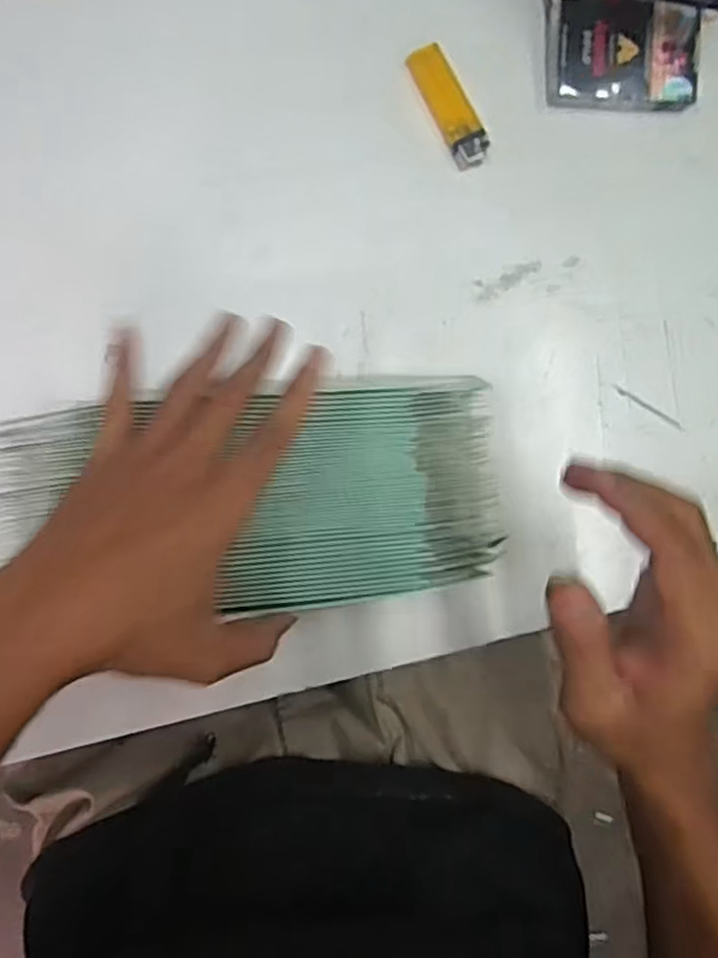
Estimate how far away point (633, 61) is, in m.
0.44
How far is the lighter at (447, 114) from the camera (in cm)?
44.7
